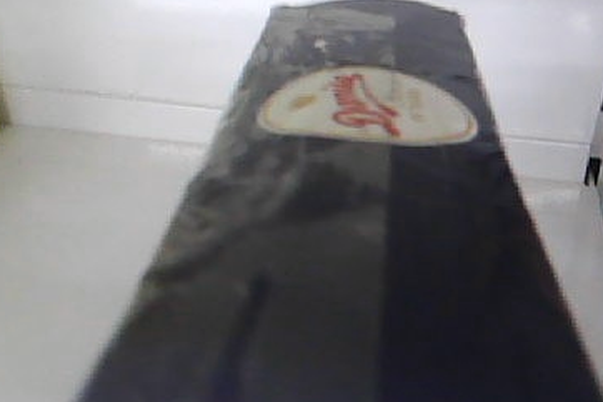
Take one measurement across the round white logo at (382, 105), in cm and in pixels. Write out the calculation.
Real size ≈ 3.0 cm
Edge pixels: (270, 96), (471, 113)
Size in pixels = sqrt((471 - 270)^2 + (113 - 96)^2) = 202 px
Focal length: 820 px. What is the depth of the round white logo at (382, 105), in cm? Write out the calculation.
Depth = focal length * real size / size in pixels = 820 * 3.0 / 202 = 12.2 cm
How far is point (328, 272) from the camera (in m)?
0.08
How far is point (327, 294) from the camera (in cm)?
7.5
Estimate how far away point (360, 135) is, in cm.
10.7
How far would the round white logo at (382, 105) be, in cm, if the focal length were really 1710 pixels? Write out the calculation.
Depth = focal length * real size / size in pixels = 1710 * 3.0 / 202 = 25.4 cm
